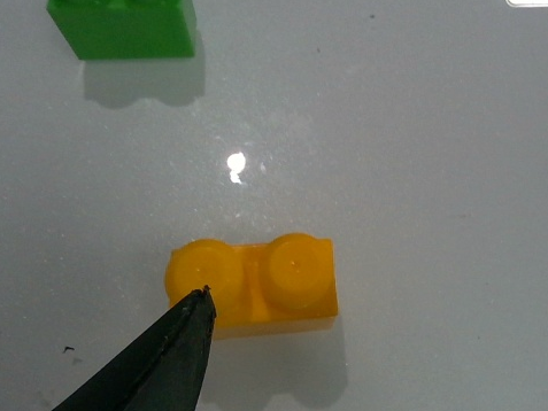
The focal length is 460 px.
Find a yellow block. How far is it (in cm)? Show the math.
Location: (253, 282)
Opposite edges: (166, 290), (336, 279)
Size in the image = √((336 − 166)² + (290 − 279)²) = 170 px
True size ≈ 5.8 cm
Depth = focal length × true size / size in the image = 460 × 5.8 / 170 = 15.7 cm
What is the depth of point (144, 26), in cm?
23.6
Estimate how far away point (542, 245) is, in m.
0.239
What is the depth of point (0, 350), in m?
0.195
